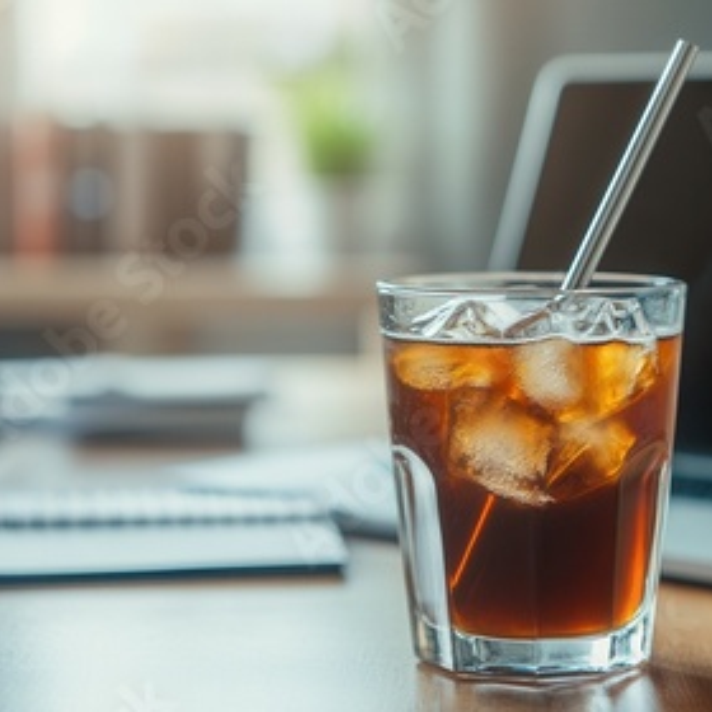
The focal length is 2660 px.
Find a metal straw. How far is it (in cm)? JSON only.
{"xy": [629, 166], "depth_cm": 79.8}
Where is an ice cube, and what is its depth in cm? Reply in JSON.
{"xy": [446, 367], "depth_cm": 78.7}
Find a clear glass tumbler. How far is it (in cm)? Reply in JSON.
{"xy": [532, 466], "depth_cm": 77.9}
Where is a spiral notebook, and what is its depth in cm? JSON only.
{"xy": [136, 535], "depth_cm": 97.2}
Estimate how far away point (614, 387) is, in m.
0.785
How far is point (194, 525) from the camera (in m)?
0.990
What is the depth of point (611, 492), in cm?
78.8
